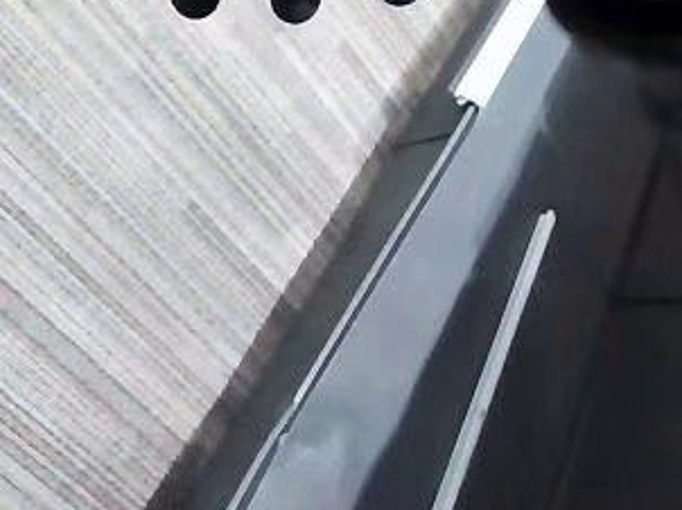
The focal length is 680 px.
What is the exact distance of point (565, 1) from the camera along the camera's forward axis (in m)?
0.07

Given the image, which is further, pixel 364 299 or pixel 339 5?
pixel 339 5

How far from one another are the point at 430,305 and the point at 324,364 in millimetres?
124

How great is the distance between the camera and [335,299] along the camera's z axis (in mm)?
642

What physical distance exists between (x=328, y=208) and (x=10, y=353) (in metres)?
0.36

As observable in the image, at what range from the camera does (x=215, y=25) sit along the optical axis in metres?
0.68

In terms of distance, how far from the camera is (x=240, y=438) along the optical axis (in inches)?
23.52

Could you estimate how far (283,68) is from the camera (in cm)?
73.0

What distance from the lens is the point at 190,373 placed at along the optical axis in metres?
0.64

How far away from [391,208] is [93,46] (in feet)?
1.06

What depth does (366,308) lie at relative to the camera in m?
0.61

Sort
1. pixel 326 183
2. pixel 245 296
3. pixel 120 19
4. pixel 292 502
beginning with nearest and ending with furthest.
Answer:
pixel 292 502, pixel 120 19, pixel 245 296, pixel 326 183

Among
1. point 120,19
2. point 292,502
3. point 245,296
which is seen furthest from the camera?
point 245,296

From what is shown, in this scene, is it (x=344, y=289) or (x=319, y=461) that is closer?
(x=319, y=461)

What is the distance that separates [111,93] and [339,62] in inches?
11.28

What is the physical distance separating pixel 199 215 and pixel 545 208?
0.37m

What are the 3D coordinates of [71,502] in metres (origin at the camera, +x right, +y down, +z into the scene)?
(-0.218, 0.197, 0.567)

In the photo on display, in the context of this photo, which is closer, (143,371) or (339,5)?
(143,371)

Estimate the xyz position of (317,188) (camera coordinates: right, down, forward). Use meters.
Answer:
(-0.025, -0.074, 0.750)

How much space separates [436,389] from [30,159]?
40.9 cm

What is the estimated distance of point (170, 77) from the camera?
2.103 feet

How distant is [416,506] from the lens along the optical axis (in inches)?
24.70

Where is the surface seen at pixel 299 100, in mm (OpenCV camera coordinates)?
(-45, -170, 740)
